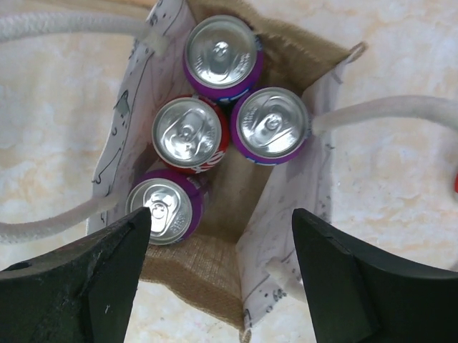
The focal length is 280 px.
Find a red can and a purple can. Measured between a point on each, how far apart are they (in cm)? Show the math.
Red can: pixel (191, 135), depth ~ 21.7 cm
Purple can: pixel (223, 57), depth ~ 21.2 cm
Difference in the image plane ~ 6.4 cm
Depth difference = 21.7 - 21.2 = 0.5 cm
Distance = sqrt(difference in the image plane**2 + depth difference**2) = sqrt(6.4**2 + 0.5**2) = 6.4 cm
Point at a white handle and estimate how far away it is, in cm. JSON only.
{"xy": [33, 24], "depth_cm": 12.9}
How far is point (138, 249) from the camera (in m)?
0.128
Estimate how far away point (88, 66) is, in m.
0.329
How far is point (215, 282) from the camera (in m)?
0.220
